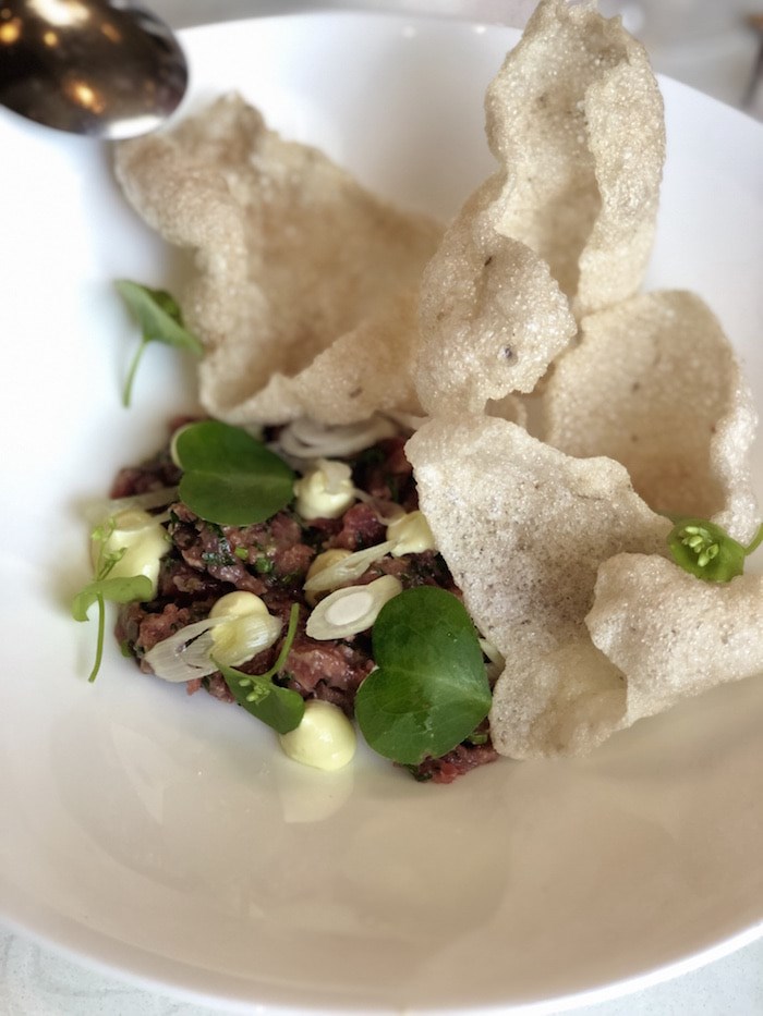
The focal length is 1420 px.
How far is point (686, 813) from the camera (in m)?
0.258
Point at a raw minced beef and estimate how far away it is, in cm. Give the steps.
Position in the image: (281, 585)
Opposite edges: (111, 493), (487, 735)
Apparent size = √((487 − 111)² + (735 − 493)²) = 447 px
Real size ≈ 9.2 cm
Distance = focal length × real size ÷ apparent size = 1420 × 9.2 ÷ 447 = 29.2 cm
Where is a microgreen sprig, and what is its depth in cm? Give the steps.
Position in the image: (107, 589)
Opposite edges: (92, 681), (113, 519)
Apparent size = √((113 − 92)² + (681 − 519)²) = 163 px
Real size ≈ 3.3 cm
Distance = focal length × real size ÷ apparent size = 1420 × 3.3 ÷ 163 = 28.7 cm
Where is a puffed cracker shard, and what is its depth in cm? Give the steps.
Position in the image: (533, 570)
Opposite edges: (494, 419), (579, 753)
Apparent size = √((579 − 494)² + (753 − 419)²) = 345 px
Real size ≈ 6.8 cm
Distance = focal length × real size ÷ apparent size = 1420 × 6.8 ÷ 345 = 28.0 cm
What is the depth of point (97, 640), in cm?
29.4
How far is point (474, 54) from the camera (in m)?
0.325
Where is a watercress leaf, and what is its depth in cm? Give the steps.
Position in the image: (423, 677)
Opposite edges: (408, 764), (436, 588)
Apparent size = √((436 − 408)² + (764 − 588)²) = 178 px
Real size ≈ 3.5 cm
Distance = focal length × real size ÷ apparent size = 1420 × 3.5 ÷ 178 = 27.9 cm
